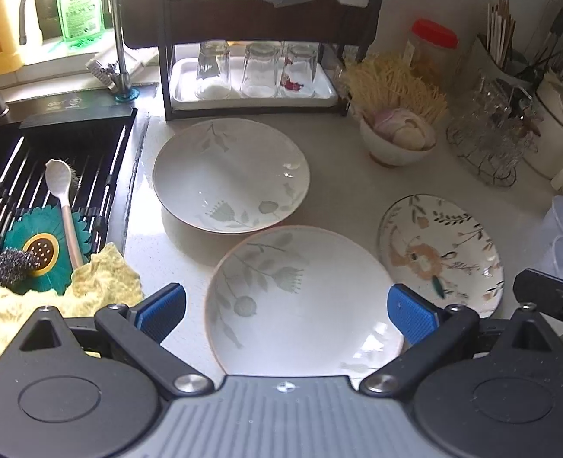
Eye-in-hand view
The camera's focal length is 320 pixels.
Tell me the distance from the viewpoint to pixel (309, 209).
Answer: Its depth is about 39.6 centimeters.
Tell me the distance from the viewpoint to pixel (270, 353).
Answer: Its depth is about 29.0 centimeters.
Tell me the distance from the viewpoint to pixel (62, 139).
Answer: Its depth is about 44.5 centimeters.
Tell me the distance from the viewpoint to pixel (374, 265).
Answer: Its depth is about 32.1 centimeters.
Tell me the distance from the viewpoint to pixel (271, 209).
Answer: Its depth is about 37.5 centimeters.
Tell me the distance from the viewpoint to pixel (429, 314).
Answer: Its depth is about 9.9 centimeters.
